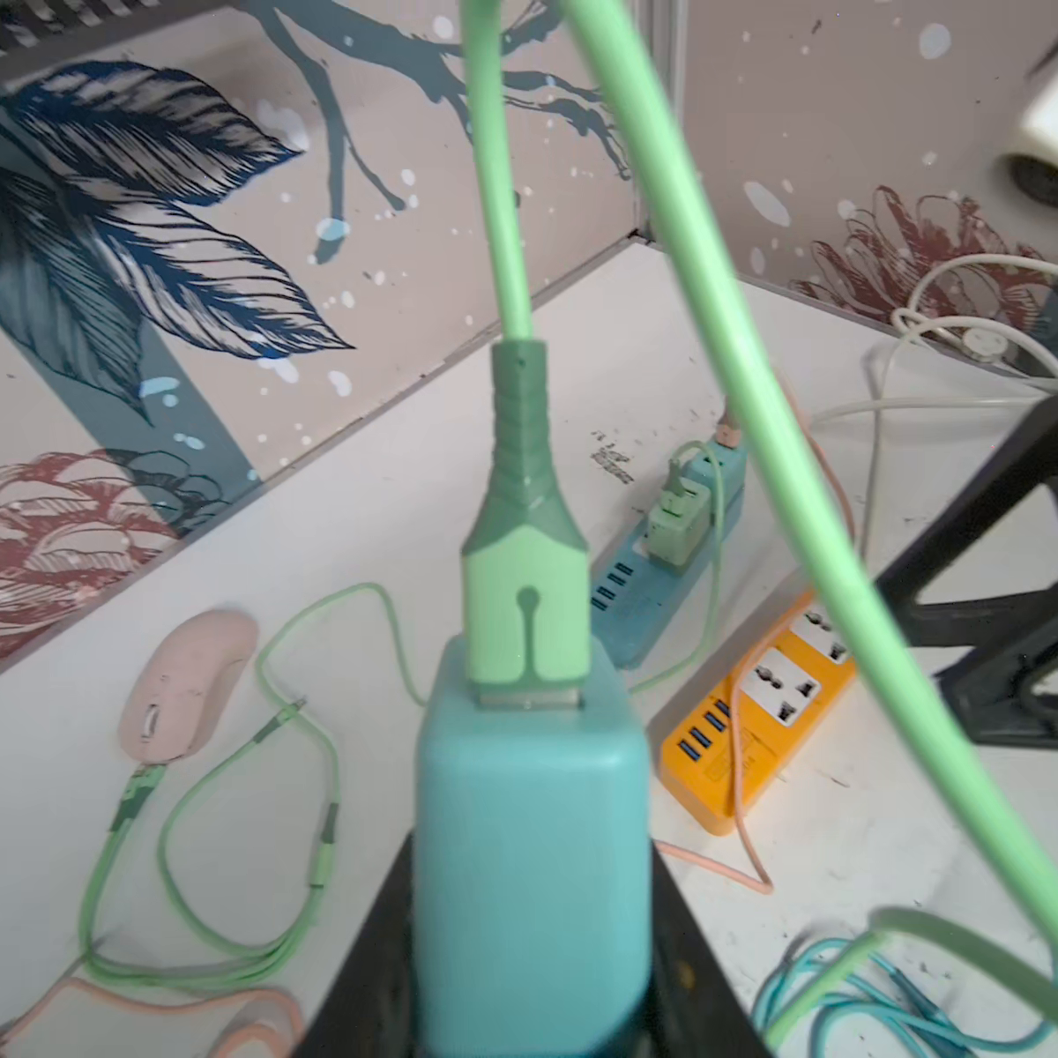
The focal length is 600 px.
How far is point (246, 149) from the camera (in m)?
0.460
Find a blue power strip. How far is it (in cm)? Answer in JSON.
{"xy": [637, 592], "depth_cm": 39.1}
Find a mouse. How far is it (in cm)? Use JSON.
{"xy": [190, 674], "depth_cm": 39.7}
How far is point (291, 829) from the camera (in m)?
0.359
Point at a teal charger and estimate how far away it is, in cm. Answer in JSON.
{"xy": [538, 758], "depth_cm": 5.9}
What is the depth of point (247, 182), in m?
0.471
